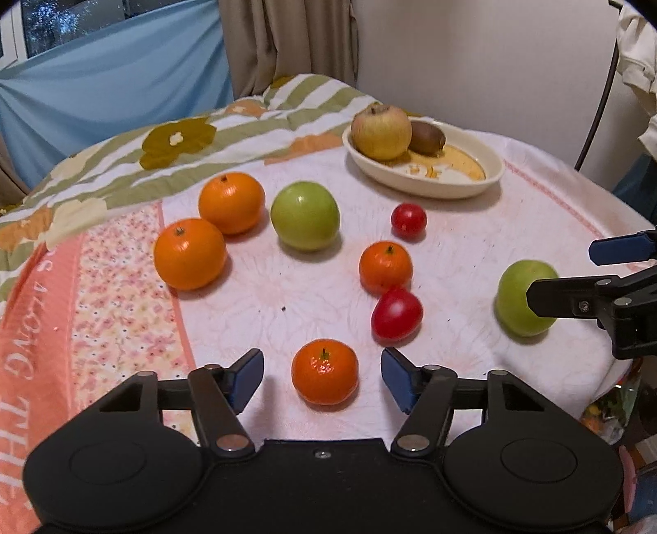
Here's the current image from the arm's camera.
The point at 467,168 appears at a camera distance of 0.335 m.
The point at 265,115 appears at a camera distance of 0.947 m.
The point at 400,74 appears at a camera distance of 1.072 m.
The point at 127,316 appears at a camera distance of 0.207 m.
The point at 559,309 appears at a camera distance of 0.115 m.
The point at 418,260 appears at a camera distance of 0.238 m.
